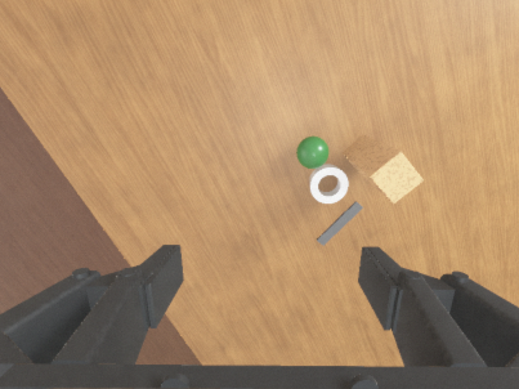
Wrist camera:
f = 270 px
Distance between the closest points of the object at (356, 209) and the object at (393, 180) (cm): 4.3 cm
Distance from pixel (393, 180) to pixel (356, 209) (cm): 14.2 cm
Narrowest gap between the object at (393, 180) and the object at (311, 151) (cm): 2.3 cm
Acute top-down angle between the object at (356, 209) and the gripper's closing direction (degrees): 51°
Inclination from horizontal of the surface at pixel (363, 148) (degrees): 90°
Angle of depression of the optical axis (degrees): 70°
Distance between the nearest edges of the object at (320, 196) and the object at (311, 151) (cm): 0.6 cm
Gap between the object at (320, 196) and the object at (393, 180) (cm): 1.6 cm
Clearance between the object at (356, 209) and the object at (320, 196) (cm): 2.8 cm
